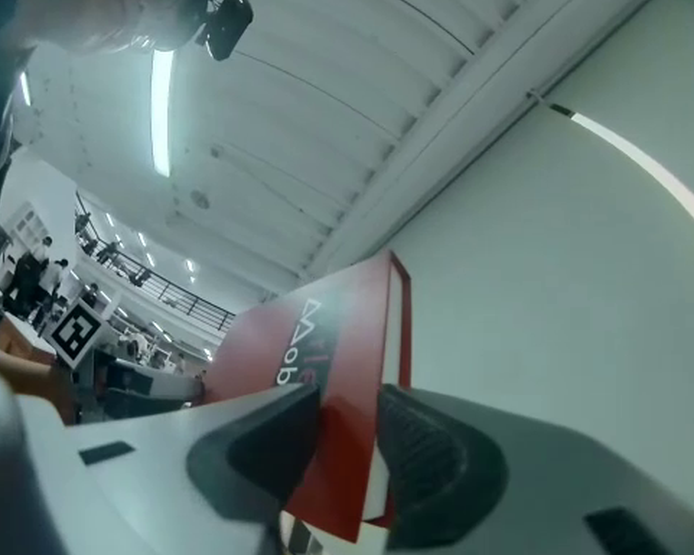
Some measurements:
depth from camera for the book at (x=325, y=356)
I need it in inches. Digits only.
5.1
Give me the depth of the surface at (x=387, y=235). I need it in inches. Digits only.
61.6
Depth order question: does the surface at (x=465, y=280) come after the surface at (x=347, y=283) going away from the camera? (Y/N)
Y
Which is the closer of the two, the surface at (x=385, y=225) or the surface at (x=227, y=257)?
surface at (x=385, y=225)
Is it the surface at (x=178, y=208) or the surface at (x=355, y=460) that's farther from the camera?
surface at (x=178, y=208)
Let me check the distance from the book at (x=325, y=356) to the surface at (x=465, y=280). I need it in inches. Digits only.
29.5
